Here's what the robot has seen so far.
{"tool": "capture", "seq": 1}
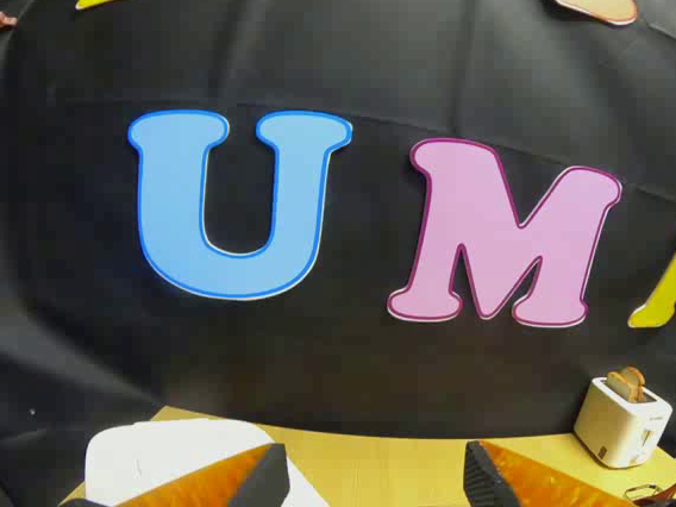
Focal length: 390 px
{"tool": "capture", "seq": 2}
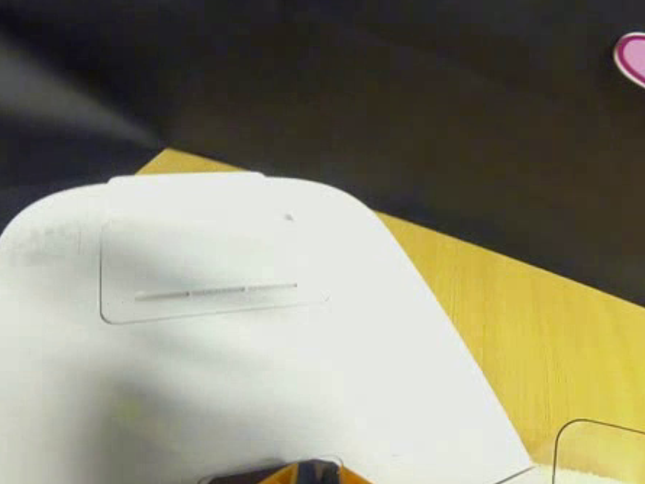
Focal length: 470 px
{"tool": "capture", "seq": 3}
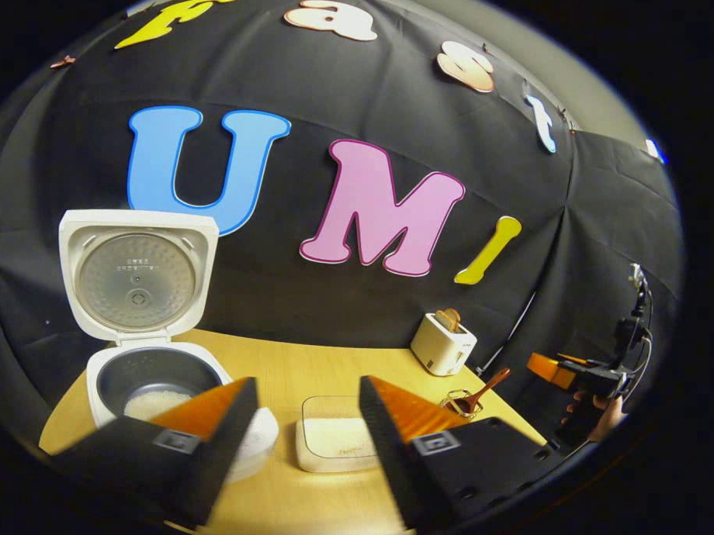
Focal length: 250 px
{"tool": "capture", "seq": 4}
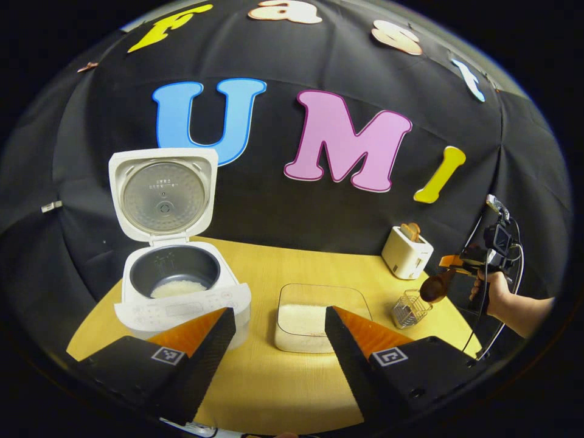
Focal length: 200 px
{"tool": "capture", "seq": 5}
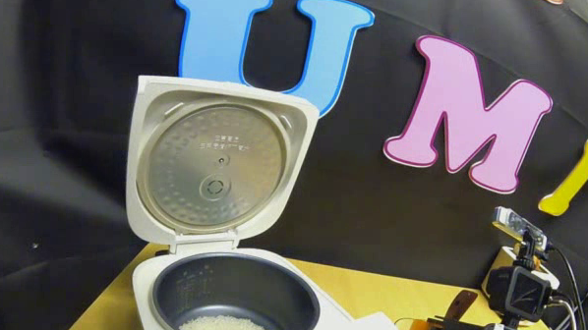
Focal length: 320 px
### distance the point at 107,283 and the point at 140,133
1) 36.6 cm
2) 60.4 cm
2

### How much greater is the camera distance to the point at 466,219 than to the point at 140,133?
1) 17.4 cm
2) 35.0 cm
2

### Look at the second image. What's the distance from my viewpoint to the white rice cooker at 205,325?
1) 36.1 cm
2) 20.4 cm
2

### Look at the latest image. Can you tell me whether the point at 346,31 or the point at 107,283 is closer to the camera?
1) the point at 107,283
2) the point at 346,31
2

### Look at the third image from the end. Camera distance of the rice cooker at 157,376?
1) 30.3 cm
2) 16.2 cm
1

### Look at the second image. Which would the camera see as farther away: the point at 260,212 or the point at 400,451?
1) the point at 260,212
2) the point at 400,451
1

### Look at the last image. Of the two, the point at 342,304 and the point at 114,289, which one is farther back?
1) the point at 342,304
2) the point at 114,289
1

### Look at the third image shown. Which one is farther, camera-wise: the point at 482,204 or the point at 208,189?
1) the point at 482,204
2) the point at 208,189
1

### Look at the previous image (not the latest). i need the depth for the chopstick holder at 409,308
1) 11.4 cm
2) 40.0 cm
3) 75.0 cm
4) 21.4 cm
2

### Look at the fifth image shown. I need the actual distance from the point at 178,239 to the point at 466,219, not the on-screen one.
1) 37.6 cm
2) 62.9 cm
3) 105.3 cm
2

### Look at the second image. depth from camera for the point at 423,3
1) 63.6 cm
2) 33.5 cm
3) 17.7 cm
2

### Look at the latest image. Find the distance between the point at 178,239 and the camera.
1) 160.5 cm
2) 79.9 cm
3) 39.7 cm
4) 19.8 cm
3

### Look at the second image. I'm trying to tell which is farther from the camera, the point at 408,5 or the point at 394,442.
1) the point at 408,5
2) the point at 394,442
1

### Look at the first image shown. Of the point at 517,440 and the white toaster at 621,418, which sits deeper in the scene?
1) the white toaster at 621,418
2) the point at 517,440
2

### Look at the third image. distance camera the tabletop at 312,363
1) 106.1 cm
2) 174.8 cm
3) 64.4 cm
3

